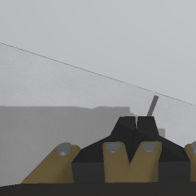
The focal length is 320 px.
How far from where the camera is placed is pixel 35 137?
15.6 cm

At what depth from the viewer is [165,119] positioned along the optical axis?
137 mm

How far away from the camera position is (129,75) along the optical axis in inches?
5.15

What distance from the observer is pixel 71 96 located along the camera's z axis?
14.1 cm
